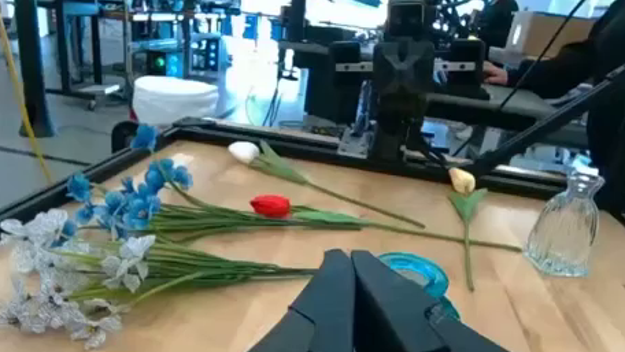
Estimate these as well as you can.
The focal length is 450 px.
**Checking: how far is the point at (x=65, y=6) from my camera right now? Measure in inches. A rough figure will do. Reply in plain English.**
Its depth is about 155 inches.

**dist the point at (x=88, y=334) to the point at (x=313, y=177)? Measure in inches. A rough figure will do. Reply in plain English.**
Approximately 17 inches.

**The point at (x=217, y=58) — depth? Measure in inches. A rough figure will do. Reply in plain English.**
184 inches from the camera.

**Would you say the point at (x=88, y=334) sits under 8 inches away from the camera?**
Nope.

